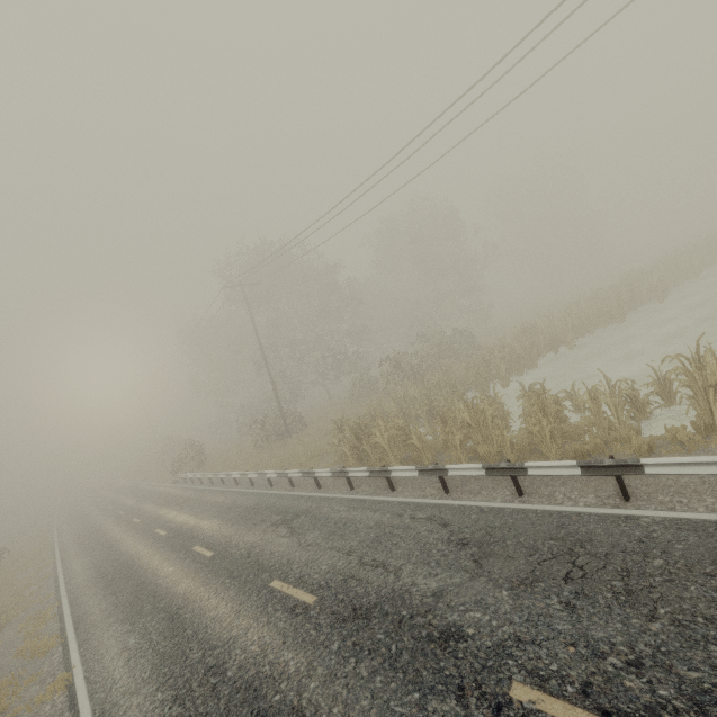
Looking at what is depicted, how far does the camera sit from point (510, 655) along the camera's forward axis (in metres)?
4.50

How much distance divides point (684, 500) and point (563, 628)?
3458 mm

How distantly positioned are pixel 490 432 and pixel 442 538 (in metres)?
3.48

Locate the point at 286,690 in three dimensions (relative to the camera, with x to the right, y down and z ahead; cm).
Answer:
(-108, 496, 538)

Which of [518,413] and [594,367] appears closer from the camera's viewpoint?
[518,413]

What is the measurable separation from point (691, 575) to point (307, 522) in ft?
28.8

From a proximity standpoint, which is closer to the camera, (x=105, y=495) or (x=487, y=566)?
(x=487, y=566)

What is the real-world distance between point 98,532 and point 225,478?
7791 millimetres

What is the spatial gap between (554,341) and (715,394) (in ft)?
42.2

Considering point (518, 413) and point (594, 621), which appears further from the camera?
point (518, 413)

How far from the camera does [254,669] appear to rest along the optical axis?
19.8ft

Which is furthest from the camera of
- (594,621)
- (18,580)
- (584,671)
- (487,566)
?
(18,580)

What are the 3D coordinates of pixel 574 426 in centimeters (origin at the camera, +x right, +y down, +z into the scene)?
(585, 184, 978)

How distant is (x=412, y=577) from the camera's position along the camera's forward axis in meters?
6.60

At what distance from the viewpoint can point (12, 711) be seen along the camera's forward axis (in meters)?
8.03

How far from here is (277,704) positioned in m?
5.23

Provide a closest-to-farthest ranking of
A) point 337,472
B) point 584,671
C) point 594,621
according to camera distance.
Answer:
point 584,671 → point 594,621 → point 337,472

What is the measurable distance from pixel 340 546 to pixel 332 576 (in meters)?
1.09

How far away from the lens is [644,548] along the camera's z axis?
5277 millimetres

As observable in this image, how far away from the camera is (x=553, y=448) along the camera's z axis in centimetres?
882

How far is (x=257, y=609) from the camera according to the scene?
761 cm
